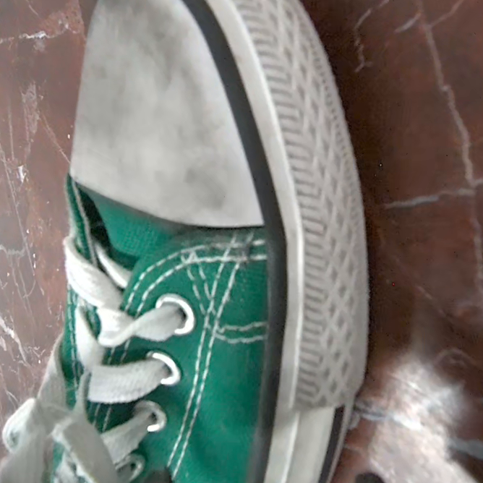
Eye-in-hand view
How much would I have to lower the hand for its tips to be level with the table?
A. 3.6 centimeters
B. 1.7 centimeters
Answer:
A.
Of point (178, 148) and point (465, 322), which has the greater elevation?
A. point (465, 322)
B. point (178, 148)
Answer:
B.
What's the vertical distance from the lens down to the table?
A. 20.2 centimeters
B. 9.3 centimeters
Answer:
B.
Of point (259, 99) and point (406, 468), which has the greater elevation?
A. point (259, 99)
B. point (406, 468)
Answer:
A.
